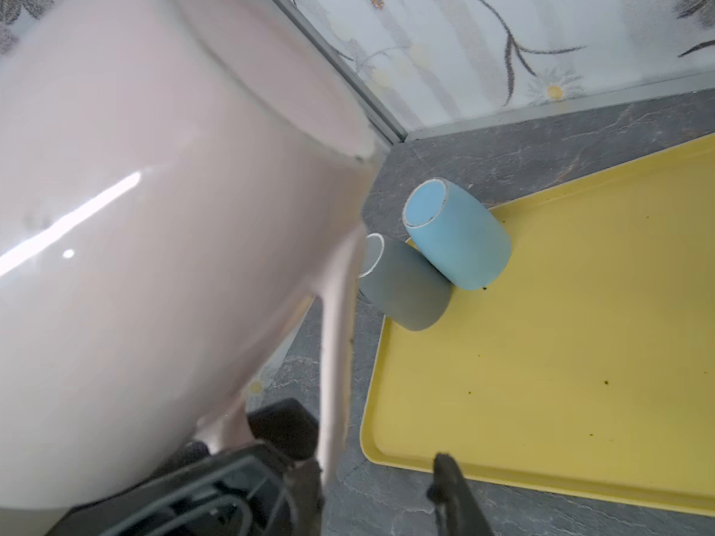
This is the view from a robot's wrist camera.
In a per-half count of items, which half's total, right or left, does the pale pink ceramic mug near (135,226) add to? left
From the camera's view, does putting your hand on the right side of the pale pink ceramic mug near (135,226) and pushing move the pale pink ceramic mug near (135,226) toward the light blue mug near (460,238)? no
To slide the yellow tray near (651,369) toward the centre of the photo, which side of it should you push on, right or left? right
